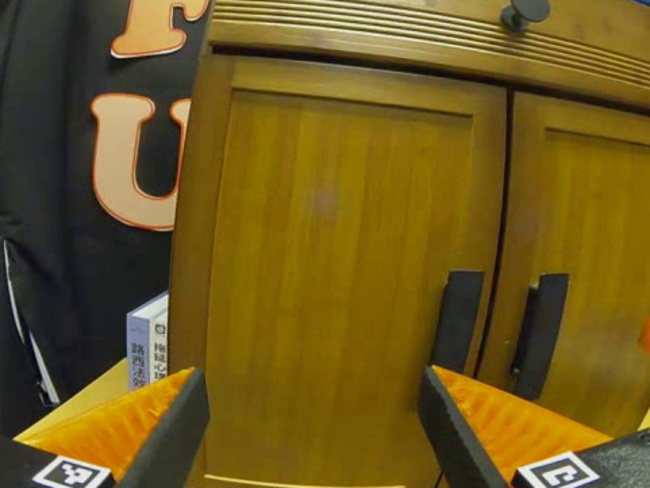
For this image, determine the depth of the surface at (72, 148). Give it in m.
Approximately 0.845m.
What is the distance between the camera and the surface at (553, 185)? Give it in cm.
Maybe 36.4cm.
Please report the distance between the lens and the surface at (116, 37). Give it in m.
Depth: 0.793m.
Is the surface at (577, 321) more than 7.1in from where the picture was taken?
yes
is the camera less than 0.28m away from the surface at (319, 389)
no
